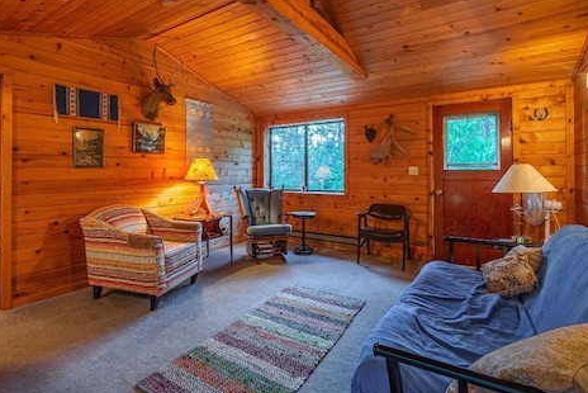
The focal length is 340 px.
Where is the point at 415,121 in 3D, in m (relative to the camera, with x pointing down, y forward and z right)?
(-0.99, 4.53, 1.53)

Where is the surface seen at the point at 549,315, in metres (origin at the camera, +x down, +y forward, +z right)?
(0.53, 1.72, 1.14)

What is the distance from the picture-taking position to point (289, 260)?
4.49 meters

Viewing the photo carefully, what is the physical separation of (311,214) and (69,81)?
3264 mm

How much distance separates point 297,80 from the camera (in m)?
4.40

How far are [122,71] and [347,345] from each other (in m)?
3.44

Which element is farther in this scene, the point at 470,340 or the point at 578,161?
the point at 578,161

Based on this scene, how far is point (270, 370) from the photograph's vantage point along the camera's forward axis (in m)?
2.06

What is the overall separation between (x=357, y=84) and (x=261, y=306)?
2950 millimetres

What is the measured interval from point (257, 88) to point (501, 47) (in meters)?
2.83

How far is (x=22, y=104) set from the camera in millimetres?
2680

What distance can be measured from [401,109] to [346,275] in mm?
2301

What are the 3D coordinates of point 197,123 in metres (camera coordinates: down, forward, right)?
(-1.01, 4.51, -1.36)

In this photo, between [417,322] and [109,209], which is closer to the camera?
[417,322]

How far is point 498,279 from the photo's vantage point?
7.27 ft

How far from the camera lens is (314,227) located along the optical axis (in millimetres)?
5404

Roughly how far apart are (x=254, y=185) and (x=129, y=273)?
3156 millimetres

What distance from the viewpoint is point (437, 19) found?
3.07 meters

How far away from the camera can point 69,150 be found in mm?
3043

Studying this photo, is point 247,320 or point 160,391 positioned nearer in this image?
point 160,391

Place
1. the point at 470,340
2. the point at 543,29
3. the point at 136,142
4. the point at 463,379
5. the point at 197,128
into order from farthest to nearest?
the point at 197,128 → the point at 136,142 → the point at 543,29 → the point at 470,340 → the point at 463,379

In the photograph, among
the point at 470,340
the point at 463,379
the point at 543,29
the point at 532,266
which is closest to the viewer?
the point at 463,379

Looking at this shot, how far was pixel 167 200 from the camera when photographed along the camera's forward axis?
4.13m
